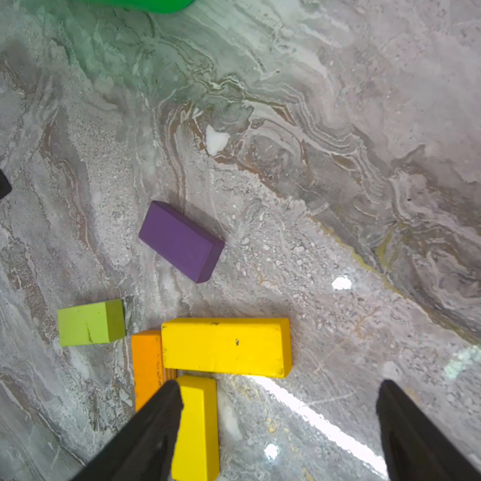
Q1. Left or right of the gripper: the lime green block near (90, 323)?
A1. Left, as far as I can tell.

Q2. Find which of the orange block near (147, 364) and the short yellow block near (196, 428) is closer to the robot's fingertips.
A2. Should be the short yellow block.

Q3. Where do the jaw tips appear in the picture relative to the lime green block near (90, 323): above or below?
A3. In the picture, the jaw tips are below the lime green block near (90, 323).

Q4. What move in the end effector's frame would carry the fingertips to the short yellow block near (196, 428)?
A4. It's 53 mm left, 98 mm down and 49 mm forward.

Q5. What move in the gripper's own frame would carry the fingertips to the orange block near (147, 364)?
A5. The fingertips will meet the orange block near (147, 364) after a gripper-frame move of 94 mm left, 77 mm down and 78 mm forward.

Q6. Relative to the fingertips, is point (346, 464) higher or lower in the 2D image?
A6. Point (346, 464) is lower in the 2D image.

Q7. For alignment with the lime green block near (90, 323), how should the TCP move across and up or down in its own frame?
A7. To line the gripper up with the lime green block near (90, 323) in its own frame, it should move 150 mm left and 66 mm down.

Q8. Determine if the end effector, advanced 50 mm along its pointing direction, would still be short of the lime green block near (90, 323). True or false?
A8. True

